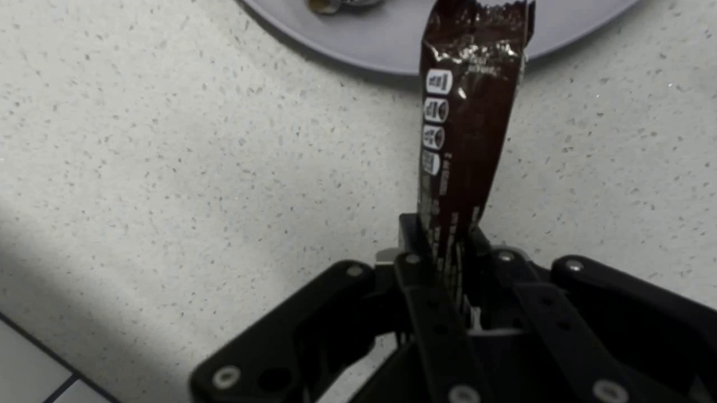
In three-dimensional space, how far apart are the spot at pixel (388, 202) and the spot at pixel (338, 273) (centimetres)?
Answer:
11.7 cm
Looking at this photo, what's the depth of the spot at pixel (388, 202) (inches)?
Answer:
9.2 in
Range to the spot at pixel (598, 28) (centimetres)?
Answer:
19.2 cm
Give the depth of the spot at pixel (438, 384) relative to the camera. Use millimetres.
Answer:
70 mm
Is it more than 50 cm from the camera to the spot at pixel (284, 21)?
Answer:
no
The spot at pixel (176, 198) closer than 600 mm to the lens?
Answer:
yes
